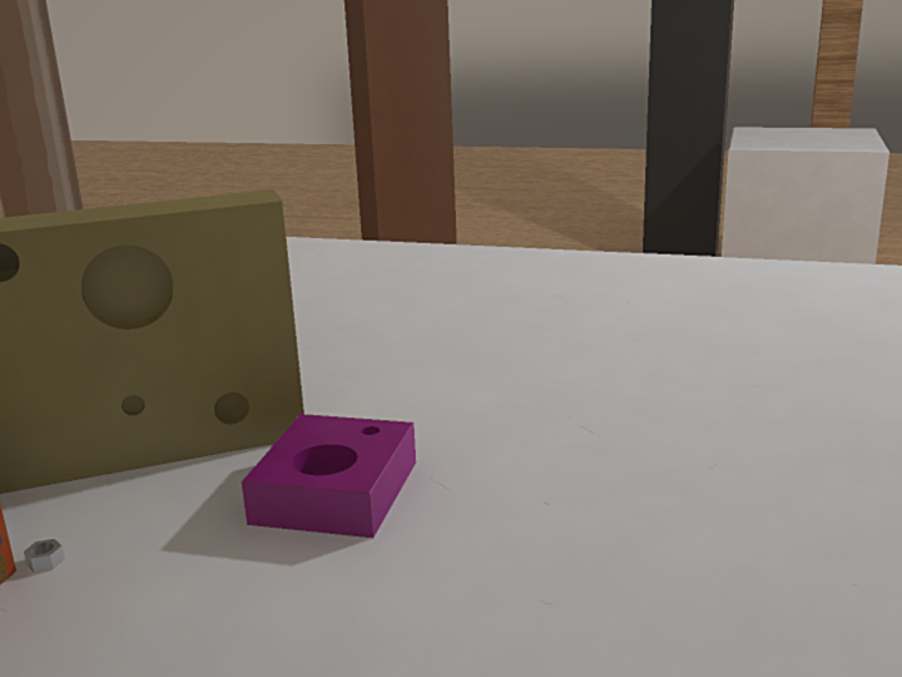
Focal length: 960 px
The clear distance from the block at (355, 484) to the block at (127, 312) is 2 cm.
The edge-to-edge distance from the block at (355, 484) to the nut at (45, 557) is 9 cm.
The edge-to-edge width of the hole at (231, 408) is 2 cm.
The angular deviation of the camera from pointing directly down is 69 deg.
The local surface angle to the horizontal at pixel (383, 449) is 0 deg.
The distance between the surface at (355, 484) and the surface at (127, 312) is 18 cm.
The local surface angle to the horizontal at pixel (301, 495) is 90 deg.
